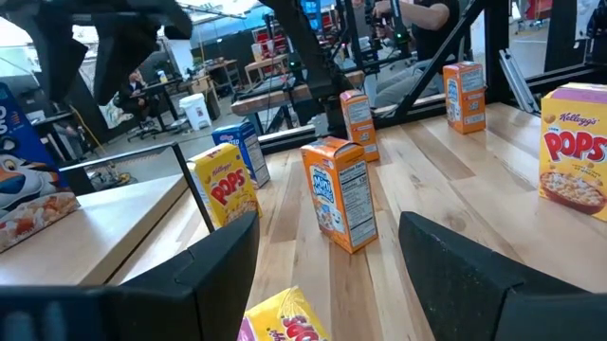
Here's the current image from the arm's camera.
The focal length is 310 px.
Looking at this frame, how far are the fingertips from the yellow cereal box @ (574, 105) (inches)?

12.7

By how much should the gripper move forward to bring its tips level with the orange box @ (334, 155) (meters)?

0.206

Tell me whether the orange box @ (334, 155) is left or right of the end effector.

right

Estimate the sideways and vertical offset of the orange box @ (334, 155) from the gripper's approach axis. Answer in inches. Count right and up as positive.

[0.7, -1.4]

